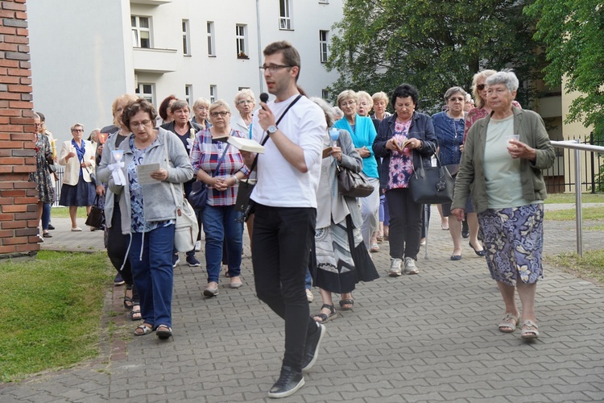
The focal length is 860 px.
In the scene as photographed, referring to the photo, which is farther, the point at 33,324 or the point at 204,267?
the point at 204,267

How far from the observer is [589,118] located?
29.0 metres

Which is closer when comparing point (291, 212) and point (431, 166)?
point (291, 212)

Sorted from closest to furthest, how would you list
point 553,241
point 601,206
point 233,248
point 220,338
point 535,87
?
point 220,338, point 233,248, point 553,241, point 601,206, point 535,87

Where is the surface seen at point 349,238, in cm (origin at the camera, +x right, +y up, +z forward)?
(42, -32, 758)

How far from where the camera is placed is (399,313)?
24.4 feet

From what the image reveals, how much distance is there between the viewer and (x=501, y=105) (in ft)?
21.2

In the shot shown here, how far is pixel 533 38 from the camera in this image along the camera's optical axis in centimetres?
3052

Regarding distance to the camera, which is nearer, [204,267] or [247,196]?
[247,196]

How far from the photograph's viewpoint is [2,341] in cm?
706

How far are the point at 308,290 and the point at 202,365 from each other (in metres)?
2.26

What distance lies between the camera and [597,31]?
27.2m

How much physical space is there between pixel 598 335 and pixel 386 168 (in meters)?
3.69

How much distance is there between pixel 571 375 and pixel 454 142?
17.8ft

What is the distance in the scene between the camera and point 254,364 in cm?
598

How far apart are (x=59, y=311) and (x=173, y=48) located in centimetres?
3808

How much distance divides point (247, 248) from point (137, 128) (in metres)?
5.53

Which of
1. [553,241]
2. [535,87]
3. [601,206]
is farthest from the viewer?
[535,87]

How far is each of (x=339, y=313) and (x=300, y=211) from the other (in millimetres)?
2439

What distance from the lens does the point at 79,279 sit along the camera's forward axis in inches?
380

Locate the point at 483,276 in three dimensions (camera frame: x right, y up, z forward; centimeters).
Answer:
(190, -79, 898)

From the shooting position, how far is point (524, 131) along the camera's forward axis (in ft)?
21.0

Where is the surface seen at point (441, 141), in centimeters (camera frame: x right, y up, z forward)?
(172, 74, 1052)
